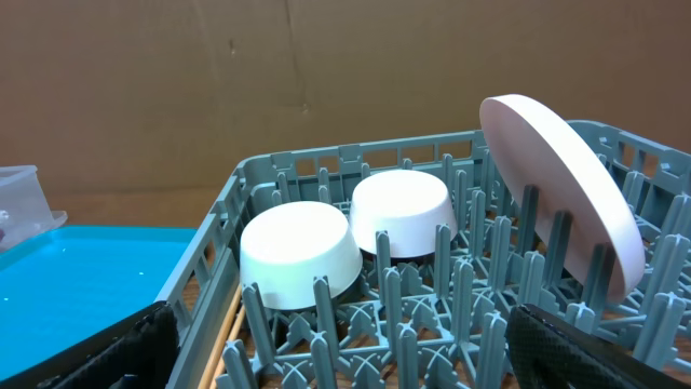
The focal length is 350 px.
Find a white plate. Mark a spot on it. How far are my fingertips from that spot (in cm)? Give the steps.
Where the fingertips would meet: at (341, 321), depth ≈ 9.5 cm
White plate: at (522, 124), depth ≈ 24.3 cm
Forward = object depth - fingertip depth = 24.3 - 9.5 = 14.8 cm
Right of the fingertips ≈ 12.6 cm
Down from the fingertips ≈ -8.3 cm
Straight-line distance = sqrt(forward^2 + right^2 + down^2) = sqrt(14.8^2 + 12.6^2 + (-8.3)^2) = 21.1 cm
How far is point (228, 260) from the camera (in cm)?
35.6
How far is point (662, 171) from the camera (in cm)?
36.6
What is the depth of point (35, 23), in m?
0.575
